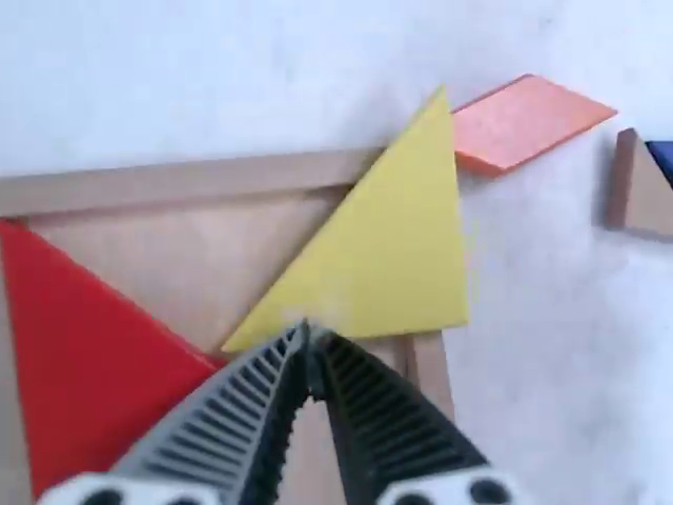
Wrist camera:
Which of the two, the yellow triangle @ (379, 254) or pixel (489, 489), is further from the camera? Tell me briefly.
My answer is the yellow triangle @ (379, 254).

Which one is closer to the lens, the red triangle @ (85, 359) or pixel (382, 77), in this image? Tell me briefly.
The red triangle @ (85, 359), it seems.

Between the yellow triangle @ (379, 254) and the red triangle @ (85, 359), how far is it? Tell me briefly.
Estimated: 3.1 inches.

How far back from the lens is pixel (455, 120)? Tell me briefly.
Pixel (455, 120) sits about 5.6 inches away.

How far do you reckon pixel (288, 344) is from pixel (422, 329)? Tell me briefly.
My estimate is 1.6 inches.

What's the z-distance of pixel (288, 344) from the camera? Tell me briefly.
About 4.5 inches.

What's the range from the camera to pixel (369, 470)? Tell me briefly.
I'd estimate 3.2 inches.

